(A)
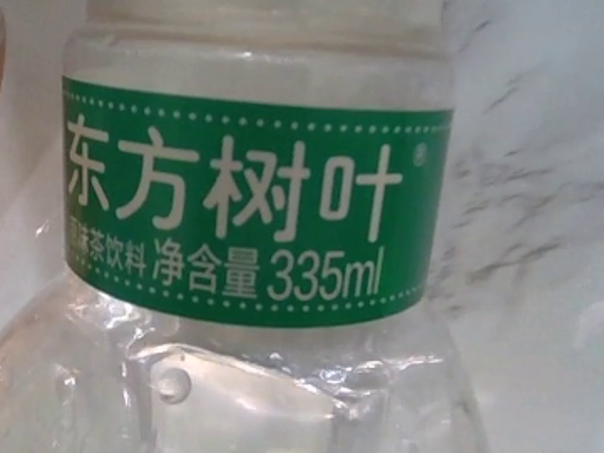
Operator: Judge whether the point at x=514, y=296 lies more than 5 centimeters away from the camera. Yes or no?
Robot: yes
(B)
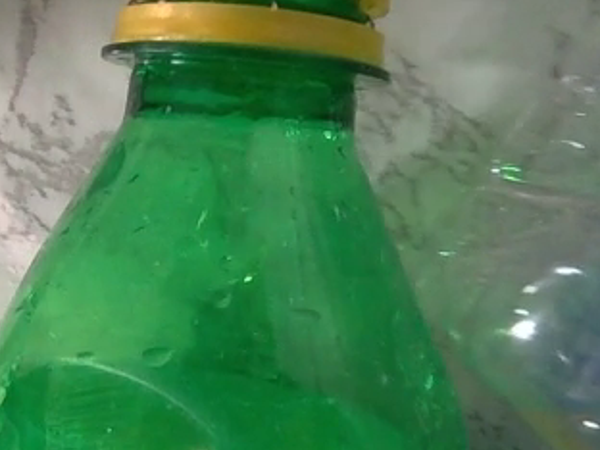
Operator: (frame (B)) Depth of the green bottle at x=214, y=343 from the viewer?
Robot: approximately 6.8 centimeters
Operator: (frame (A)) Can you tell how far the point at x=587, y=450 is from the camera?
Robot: approximately 11.4 centimeters
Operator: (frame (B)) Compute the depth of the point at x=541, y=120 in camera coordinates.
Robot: approximately 11.7 centimeters
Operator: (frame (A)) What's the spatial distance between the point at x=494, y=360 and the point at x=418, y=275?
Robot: approximately 3.4 centimeters
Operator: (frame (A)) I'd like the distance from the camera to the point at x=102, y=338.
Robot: approximately 7.7 centimeters
